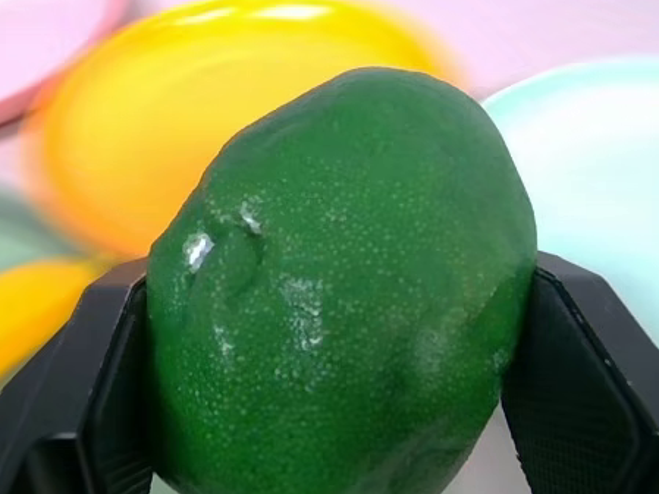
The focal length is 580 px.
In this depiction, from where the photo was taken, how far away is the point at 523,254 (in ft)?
0.273

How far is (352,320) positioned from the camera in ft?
0.220

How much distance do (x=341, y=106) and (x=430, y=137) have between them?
13 millimetres

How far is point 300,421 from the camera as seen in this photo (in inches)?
2.61

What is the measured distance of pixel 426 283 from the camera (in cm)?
7.1

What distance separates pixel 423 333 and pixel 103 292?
4.2 cm

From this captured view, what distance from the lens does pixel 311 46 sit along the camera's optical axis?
0.292 metres

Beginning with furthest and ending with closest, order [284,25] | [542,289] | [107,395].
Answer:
[284,25] → [542,289] → [107,395]

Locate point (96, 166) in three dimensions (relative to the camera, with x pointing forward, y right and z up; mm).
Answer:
(243, -102, 35)

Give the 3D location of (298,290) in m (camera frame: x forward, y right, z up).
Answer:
(0.067, -0.004, -0.005)

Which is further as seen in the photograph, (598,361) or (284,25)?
(284,25)

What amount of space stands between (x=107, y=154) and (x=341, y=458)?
0.713ft

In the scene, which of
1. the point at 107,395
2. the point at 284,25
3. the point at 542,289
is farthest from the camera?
the point at 284,25

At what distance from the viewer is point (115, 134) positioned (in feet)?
0.849

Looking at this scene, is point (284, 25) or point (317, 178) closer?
point (317, 178)

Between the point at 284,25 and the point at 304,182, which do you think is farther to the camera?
the point at 284,25

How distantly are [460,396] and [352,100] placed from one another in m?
0.042

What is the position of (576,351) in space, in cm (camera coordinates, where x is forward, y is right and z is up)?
(7.3, 2.9, -1.2)

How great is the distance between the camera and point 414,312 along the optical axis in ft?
0.228

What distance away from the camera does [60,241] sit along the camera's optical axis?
0.217 m

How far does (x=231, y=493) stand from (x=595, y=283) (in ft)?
0.178

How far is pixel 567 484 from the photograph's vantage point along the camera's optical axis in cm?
7.5

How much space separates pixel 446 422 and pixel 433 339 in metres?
0.011
